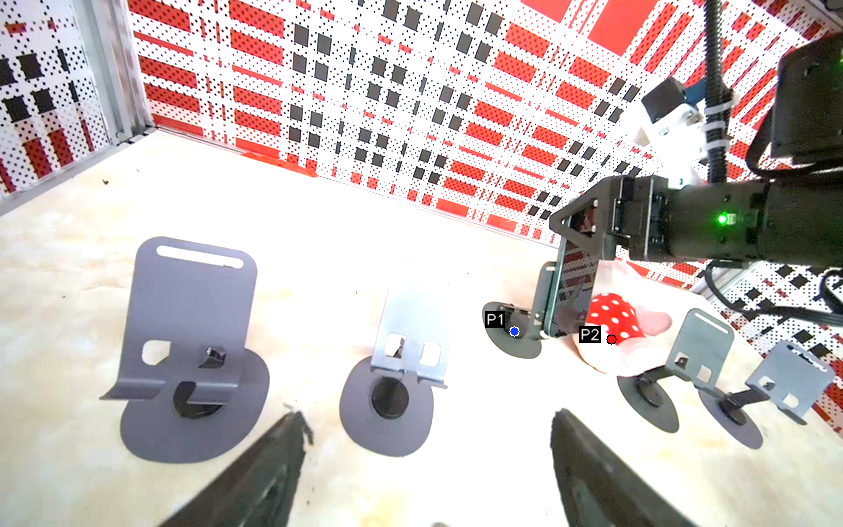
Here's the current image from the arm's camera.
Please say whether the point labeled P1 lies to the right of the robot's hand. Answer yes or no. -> Yes
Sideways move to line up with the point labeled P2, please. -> 22.7 centimeters to the right
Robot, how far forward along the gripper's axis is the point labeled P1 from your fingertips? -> Roughly 23.7 centimeters
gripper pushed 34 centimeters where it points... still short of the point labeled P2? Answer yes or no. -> No
